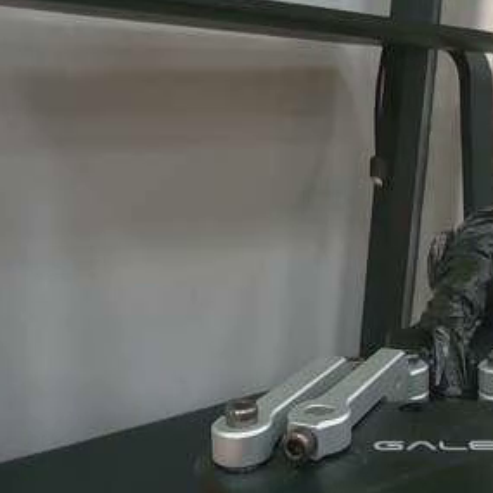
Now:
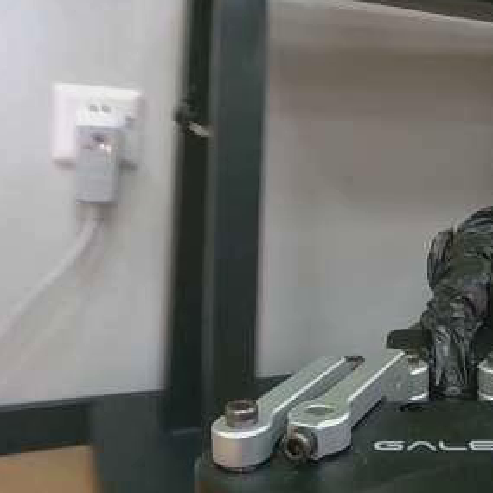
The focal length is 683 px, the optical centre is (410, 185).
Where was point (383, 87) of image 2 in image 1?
[165, 111]
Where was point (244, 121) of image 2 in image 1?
out of view
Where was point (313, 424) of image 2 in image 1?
moved
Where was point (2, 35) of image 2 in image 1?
out of view
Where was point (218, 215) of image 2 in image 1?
out of view
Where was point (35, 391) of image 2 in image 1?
out of view
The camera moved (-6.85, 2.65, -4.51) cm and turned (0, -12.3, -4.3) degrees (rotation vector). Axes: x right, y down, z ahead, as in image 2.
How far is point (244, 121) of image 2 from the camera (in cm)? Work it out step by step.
Match in image 1: out of view, so can't triangulate
Depth by eye ≈ 54.2 cm
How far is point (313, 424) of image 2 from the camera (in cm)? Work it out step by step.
Match in image 1: it moved, so can't triangulate
Depth by eye ≈ 14.3 cm
